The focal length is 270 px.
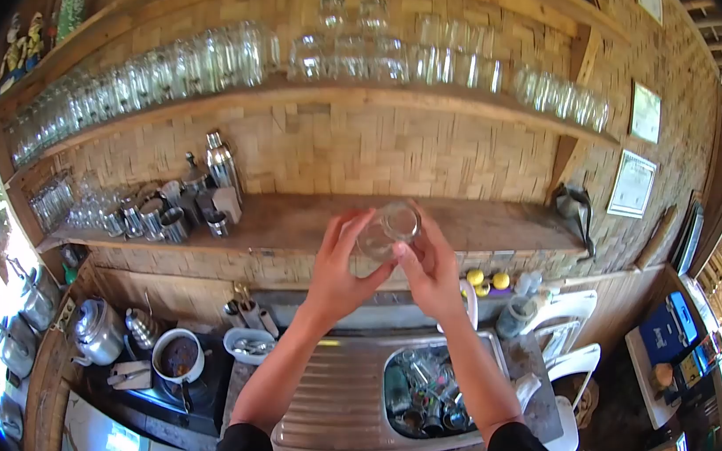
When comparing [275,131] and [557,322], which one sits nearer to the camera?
[275,131]

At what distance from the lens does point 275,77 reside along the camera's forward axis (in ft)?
1.509

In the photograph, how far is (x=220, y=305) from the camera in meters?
0.868

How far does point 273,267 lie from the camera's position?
31.97 inches

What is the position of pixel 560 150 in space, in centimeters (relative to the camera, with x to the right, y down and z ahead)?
(57.2, -22.0, 60.2)

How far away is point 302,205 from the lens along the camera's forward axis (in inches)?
25.41

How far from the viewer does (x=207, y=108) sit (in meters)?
0.547

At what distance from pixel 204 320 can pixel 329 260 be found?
0.905m

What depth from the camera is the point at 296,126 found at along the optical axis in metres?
0.596

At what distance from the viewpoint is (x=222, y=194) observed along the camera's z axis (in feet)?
1.791

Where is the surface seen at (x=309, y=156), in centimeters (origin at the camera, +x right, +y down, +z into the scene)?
(-12.4, -16.7, 63.2)

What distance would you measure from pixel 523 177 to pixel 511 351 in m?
0.565

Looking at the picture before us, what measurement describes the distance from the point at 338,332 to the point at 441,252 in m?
0.641

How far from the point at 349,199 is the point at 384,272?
1.182ft

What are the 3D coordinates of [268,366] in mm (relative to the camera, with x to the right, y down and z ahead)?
(-127, 193, 320)

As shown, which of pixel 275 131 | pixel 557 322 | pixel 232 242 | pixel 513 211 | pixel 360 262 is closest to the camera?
pixel 360 262

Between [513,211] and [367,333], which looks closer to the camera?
[513,211]

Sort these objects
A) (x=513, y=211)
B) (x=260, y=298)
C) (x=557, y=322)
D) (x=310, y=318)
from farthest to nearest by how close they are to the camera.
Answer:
1. (x=557, y=322)
2. (x=260, y=298)
3. (x=513, y=211)
4. (x=310, y=318)

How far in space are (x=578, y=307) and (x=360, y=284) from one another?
114.5cm

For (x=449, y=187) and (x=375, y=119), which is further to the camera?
(x=449, y=187)

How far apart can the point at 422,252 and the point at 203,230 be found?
1.640 ft

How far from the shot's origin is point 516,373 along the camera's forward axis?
65.8cm

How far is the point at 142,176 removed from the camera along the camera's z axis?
613mm
